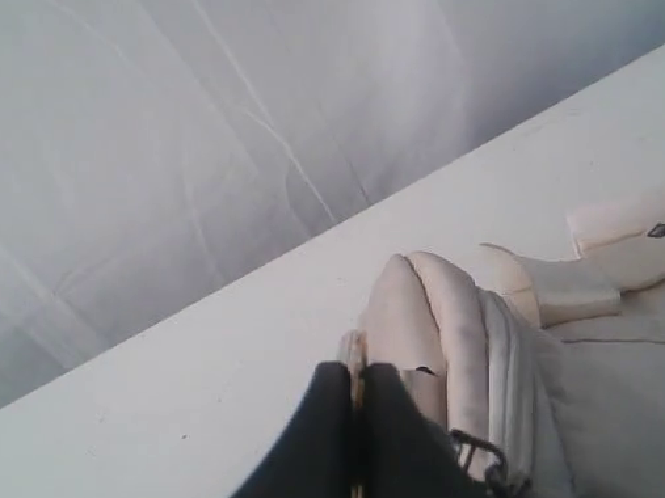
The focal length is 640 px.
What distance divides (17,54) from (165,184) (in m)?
0.168

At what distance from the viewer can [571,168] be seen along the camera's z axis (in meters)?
0.580

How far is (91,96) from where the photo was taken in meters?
0.583

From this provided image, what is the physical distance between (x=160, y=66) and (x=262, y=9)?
0.344 ft

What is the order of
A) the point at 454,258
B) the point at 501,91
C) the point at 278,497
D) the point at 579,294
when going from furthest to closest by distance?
the point at 501,91 > the point at 454,258 > the point at 579,294 > the point at 278,497

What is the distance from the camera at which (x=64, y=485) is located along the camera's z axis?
1.740 ft

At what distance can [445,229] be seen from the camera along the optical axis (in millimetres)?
590

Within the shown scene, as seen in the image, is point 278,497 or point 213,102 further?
point 213,102

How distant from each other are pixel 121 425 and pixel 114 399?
0.043m

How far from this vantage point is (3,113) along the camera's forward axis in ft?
1.878

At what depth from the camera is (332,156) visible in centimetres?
69.5

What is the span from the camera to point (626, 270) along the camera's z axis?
1.187 ft

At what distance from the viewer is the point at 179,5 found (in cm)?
56.0

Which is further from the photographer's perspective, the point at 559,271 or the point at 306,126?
the point at 306,126

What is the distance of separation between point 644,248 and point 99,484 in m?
0.429

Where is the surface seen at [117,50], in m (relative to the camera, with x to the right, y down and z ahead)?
(-0.187, -0.173, 0.567)

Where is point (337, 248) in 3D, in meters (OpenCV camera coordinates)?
(0.005, -0.001, 0.651)
